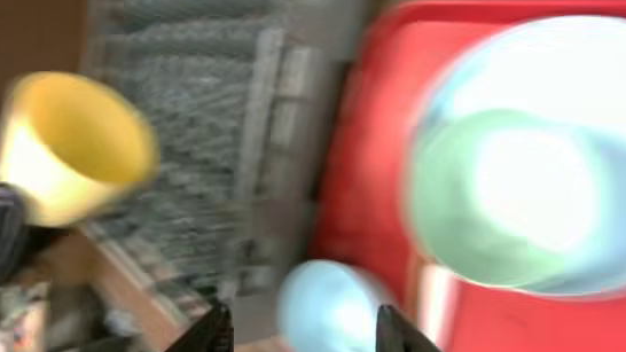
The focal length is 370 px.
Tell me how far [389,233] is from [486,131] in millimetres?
124

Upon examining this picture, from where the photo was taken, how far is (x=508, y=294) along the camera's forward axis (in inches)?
11.02

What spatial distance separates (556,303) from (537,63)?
16.8 centimetres

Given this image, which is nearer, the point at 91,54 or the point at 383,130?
the point at 383,130

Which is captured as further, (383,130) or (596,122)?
(383,130)

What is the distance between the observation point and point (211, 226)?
496 millimetres

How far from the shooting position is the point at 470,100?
0.30 metres

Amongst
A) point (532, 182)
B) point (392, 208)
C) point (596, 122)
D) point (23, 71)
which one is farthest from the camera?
point (23, 71)

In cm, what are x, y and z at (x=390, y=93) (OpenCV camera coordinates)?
(7.3, -7.8, 35.5)

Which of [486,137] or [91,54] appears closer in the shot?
[486,137]

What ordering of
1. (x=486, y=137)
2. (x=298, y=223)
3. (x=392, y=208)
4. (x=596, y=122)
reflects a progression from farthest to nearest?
1. (x=298, y=223)
2. (x=392, y=208)
3. (x=486, y=137)
4. (x=596, y=122)

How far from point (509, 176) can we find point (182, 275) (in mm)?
423

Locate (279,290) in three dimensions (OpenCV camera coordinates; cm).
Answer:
(-3.6, 12.3, 39.5)

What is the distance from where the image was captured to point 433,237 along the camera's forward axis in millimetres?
279

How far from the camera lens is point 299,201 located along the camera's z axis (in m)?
0.38

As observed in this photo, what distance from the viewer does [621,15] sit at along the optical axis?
239 mm

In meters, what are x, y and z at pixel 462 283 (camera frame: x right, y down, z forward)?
(0.122, 0.088, 0.304)

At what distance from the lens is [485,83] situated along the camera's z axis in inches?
11.36

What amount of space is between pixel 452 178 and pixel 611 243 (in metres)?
0.11

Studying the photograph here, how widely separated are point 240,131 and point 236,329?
0.754 ft

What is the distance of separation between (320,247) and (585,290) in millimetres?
236

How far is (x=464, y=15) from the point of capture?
0.996 ft

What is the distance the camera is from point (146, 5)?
0.57 m
